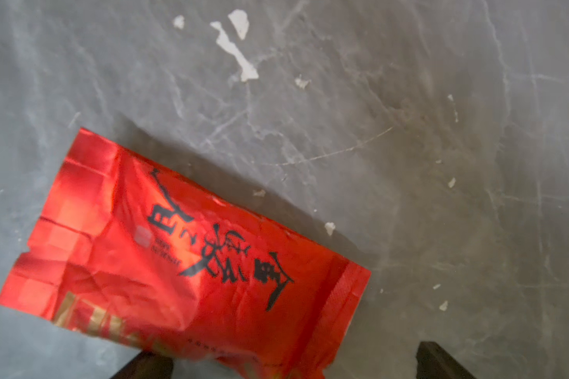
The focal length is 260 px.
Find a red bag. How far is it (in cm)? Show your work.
Position in the image: (153, 267)
Edges: (41, 216), (338, 347)
Span in the image = sqrt((338 - 41)^2 + (347 - 216)^2) = 325 px
Physical span: about 10.0 cm
Distance from the camera = focal length * physical span / span in the image = 260 * 10.0 / 325 = 8.0 cm
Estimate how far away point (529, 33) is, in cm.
12.3
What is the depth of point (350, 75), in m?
0.108
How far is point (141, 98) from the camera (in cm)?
9.4
